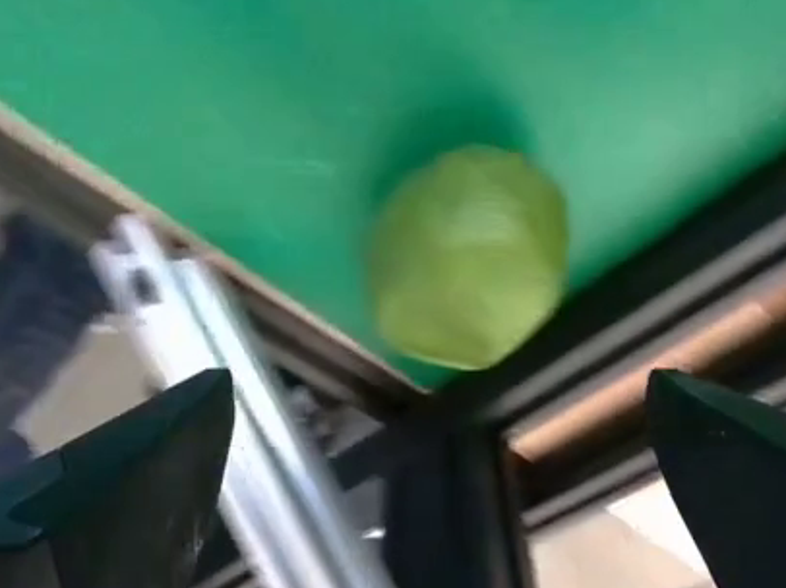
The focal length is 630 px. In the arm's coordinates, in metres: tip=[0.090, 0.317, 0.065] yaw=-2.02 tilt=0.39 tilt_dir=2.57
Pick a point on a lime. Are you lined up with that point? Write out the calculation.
Lime: pixel (469, 252)
Where the gripper would land: (456, 299)
Offset right in the image ≈ 0.002 m
Offset up in the image ≈ 0.010 m
Image right, in the arm's axes = (cos(yaw), sin(yaw)) = (cos(-2.02), sin(-2.02)) = (-0.434, -0.901)
Image up, in the arm's axes = (-sin(yaw), cos(yaw)) = (0.901, -0.434)
Move = offset right × image right + offset up × image up = 0.002 × (-0.434, -0.901) + 0.010 × (0.901, -0.434) = (0.008, -0.006) m
New position = tip + move = (0.090, 0.317) + (0.008, -0.006) = (0.098, 0.311) m
Distance to move = √(0.008² + (-0.006)²) = 0.010 m
Lined up (within 0.02 m)? 0.010 < 0.02, so yes
